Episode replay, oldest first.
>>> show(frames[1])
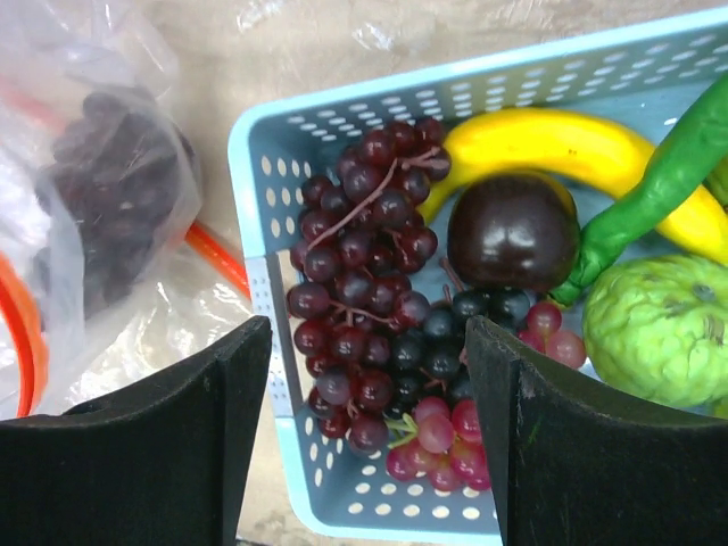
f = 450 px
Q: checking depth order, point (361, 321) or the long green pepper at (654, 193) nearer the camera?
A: the long green pepper at (654, 193)
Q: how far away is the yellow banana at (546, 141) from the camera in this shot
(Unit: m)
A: about 0.210 meters
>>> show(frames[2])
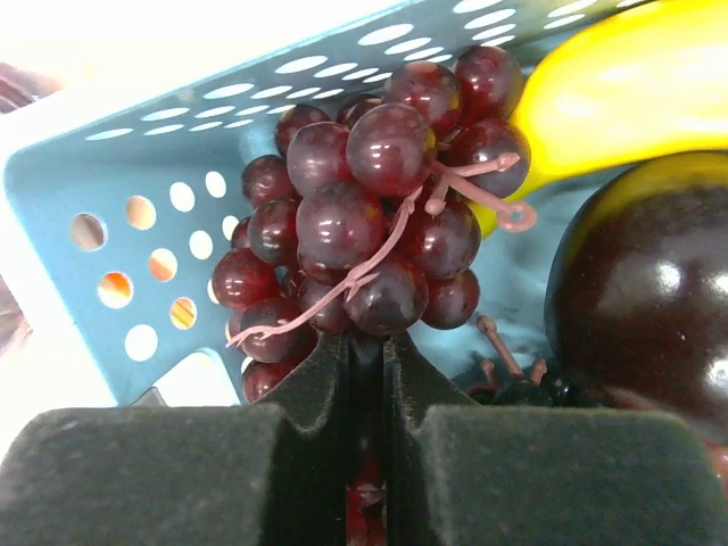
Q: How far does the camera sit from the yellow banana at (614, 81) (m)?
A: about 0.099 meters
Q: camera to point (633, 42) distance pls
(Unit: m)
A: about 0.097 meters
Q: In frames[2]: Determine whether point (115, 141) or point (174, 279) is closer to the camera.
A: point (115, 141)
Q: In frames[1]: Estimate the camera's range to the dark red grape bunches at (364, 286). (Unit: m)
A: about 0.216 meters
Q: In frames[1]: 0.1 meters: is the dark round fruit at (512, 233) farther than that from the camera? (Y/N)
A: Y
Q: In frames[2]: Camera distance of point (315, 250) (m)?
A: about 0.102 meters
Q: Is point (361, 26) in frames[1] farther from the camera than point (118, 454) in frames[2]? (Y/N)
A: Y
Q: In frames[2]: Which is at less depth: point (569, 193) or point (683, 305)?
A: point (683, 305)
